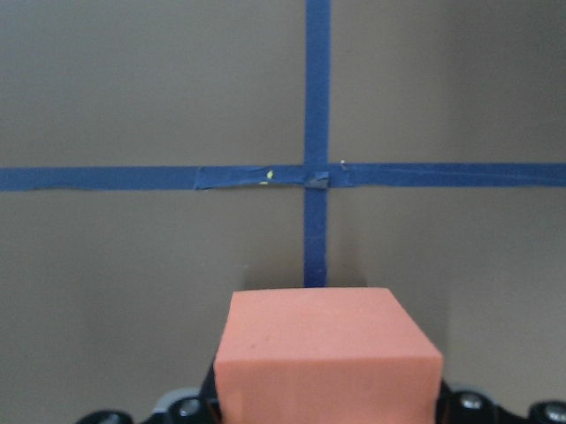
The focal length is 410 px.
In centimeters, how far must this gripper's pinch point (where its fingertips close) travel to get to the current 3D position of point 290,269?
3.8

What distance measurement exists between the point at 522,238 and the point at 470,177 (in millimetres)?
34

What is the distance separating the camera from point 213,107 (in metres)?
0.17

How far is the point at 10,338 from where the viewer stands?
0.18 meters

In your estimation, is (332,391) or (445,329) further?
(445,329)

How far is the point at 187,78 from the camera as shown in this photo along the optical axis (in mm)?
169

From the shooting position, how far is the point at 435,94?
0.550 feet

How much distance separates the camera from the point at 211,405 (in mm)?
112

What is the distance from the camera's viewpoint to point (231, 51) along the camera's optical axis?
16.8cm

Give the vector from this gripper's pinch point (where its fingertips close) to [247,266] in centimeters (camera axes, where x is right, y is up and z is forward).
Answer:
(-2.8, 3.5, 1.3)

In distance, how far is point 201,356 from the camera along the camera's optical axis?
0.18 metres

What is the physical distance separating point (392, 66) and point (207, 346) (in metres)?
0.14

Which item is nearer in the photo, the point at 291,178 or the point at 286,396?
the point at 286,396

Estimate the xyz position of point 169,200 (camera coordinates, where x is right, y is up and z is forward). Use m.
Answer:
(-0.048, 0.005, 0.173)

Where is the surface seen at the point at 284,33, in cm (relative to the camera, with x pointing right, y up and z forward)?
(0.0, 7.4, 16.7)

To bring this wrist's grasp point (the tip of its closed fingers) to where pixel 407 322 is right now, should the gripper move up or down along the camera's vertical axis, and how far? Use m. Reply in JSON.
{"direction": "up", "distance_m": 0.022}

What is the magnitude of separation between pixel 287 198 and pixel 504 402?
0.13 m

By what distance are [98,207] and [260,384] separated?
0.355ft

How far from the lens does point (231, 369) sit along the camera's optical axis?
4.28 inches

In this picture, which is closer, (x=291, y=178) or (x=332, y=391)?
(x=332, y=391)

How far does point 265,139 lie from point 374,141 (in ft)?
0.15

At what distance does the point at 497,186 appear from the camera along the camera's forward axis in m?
0.17

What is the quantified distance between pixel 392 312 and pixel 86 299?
0.417ft

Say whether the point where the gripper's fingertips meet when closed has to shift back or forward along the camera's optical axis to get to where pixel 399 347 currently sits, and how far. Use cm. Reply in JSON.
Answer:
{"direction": "back", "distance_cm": 4.5}

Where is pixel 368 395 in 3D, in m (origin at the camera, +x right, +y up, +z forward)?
(0.023, -0.049, 0.110)
